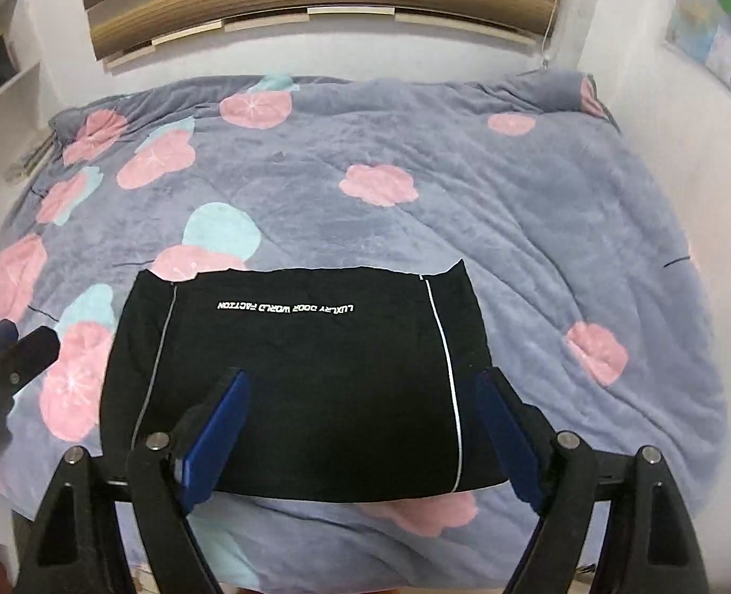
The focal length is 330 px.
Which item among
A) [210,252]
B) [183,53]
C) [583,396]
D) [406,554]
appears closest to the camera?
[406,554]

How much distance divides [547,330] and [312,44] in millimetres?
947

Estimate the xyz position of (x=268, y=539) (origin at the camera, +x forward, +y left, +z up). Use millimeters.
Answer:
(282, 108, -275)

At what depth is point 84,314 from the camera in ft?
1.39

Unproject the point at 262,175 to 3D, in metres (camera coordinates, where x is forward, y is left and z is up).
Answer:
(0.603, 0.207, 0.244)

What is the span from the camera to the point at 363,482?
1.011ft

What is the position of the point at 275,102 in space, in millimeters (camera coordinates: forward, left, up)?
(734, 236, 516)

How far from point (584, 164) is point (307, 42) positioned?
80.6 centimetres

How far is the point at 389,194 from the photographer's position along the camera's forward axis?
0.58 meters

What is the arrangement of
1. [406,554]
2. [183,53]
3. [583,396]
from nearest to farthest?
[406,554] < [583,396] < [183,53]

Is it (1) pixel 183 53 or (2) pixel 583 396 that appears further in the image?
(1) pixel 183 53

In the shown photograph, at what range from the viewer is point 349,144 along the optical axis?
2.164 feet

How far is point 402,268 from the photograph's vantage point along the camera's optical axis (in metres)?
0.49

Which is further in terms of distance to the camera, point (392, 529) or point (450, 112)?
point (450, 112)

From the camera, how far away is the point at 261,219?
53.9 centimetres

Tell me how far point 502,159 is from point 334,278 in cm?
45.5

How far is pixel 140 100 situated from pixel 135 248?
65.4cm

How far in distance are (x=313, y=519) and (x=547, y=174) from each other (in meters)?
0.70

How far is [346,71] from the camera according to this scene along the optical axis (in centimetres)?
82.4

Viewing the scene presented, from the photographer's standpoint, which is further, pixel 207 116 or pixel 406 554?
pixel 207 116

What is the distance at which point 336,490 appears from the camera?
0.31 m

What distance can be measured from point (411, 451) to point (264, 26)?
3.472ft

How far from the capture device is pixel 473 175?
0.60m
